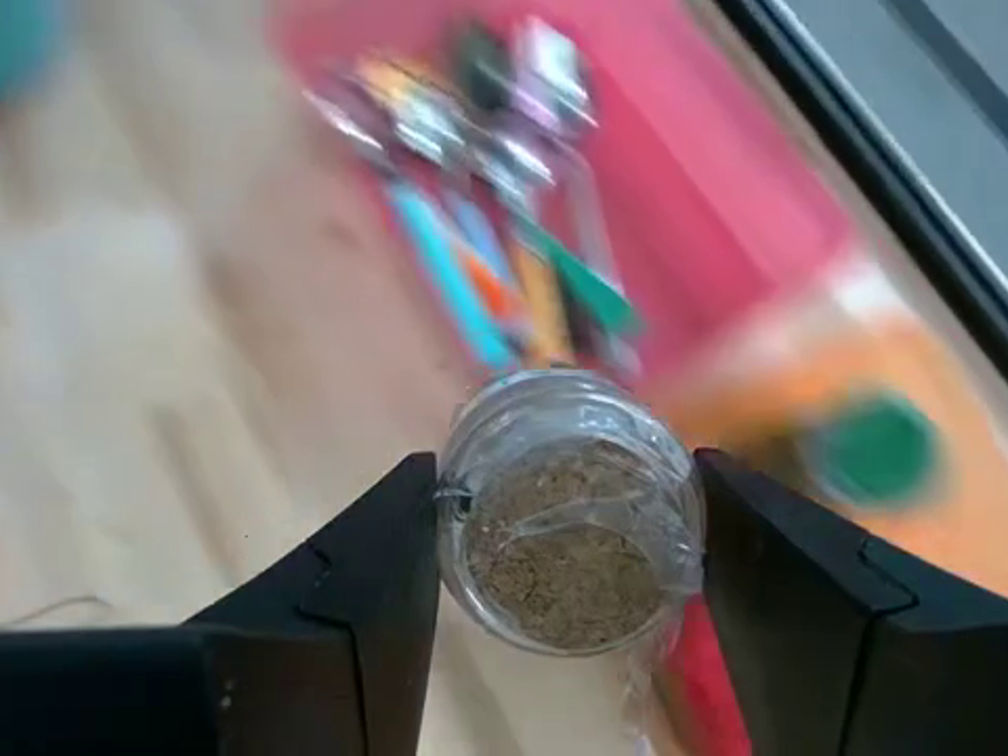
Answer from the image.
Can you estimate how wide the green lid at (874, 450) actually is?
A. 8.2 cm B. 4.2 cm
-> B
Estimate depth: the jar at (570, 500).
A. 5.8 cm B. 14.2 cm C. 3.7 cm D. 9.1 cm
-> D
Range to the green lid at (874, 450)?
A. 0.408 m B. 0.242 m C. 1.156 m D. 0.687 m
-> B
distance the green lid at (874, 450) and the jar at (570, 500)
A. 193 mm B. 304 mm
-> A
